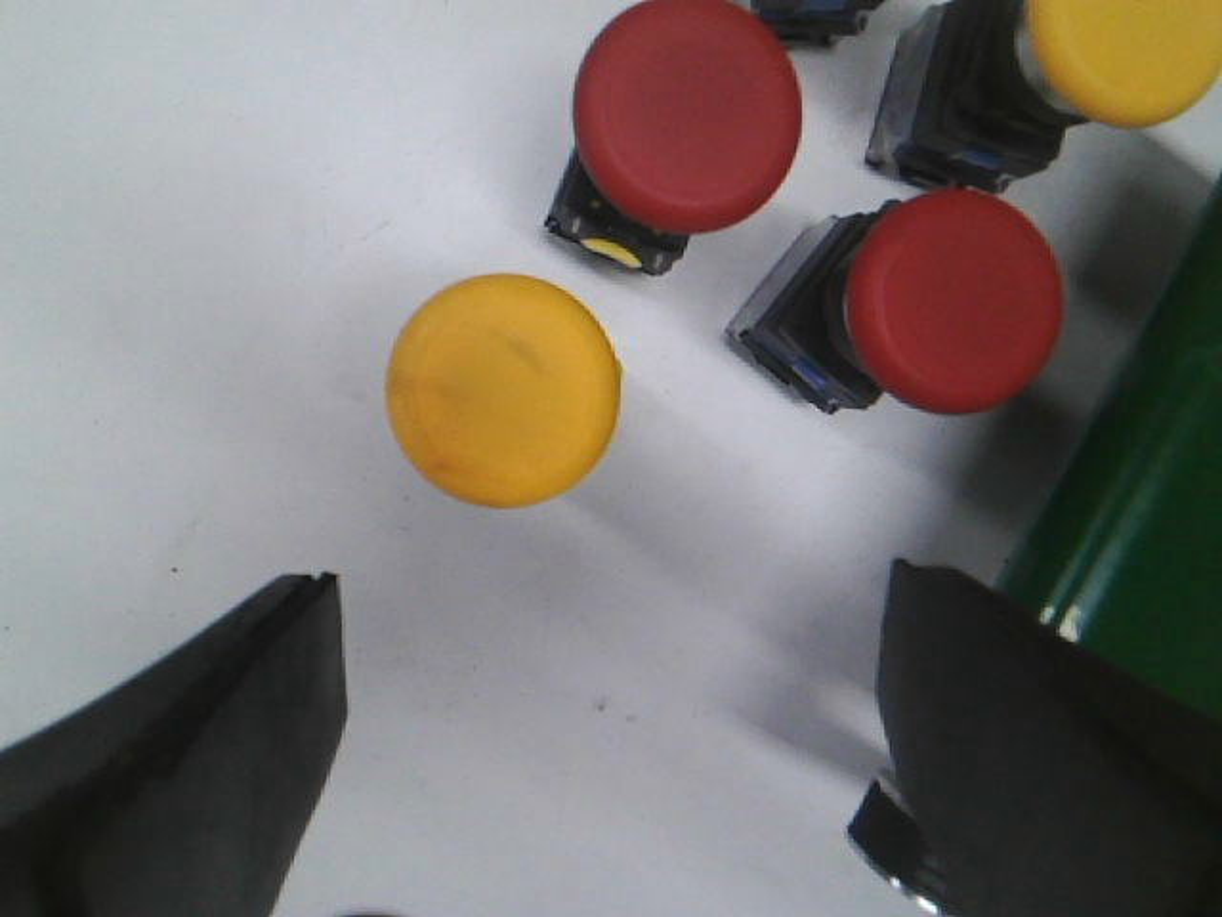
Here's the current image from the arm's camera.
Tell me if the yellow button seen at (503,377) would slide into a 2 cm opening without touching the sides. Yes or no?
no
